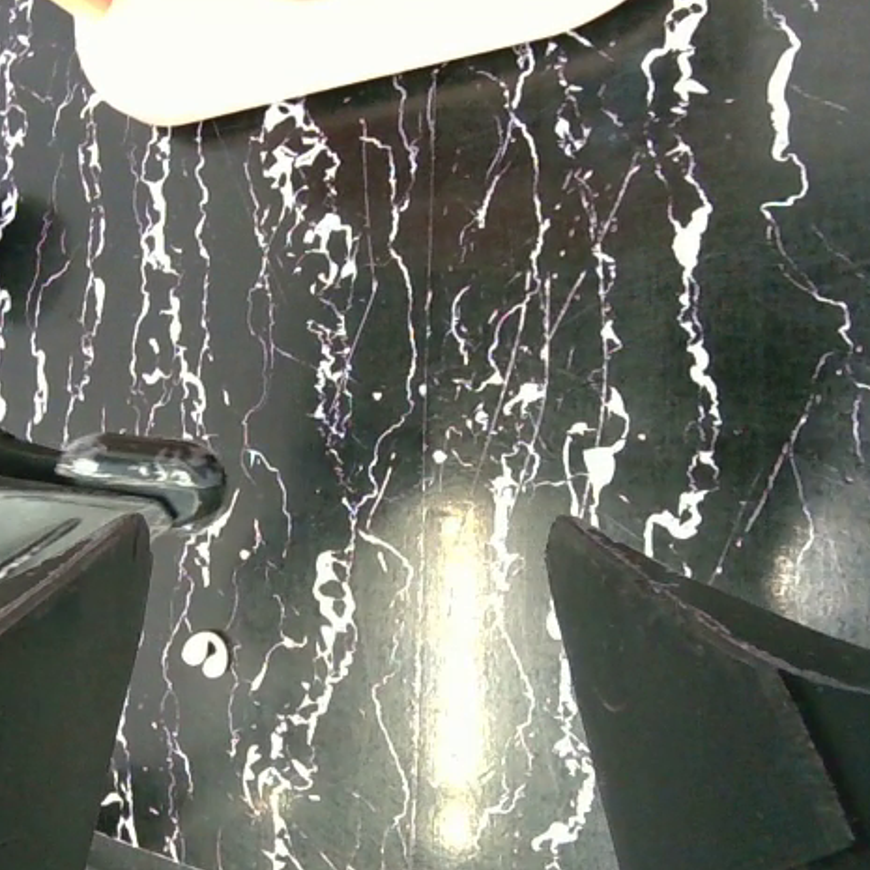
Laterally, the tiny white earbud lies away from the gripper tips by 8.6 cm to the left.
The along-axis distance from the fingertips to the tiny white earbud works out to 10.4 cm.
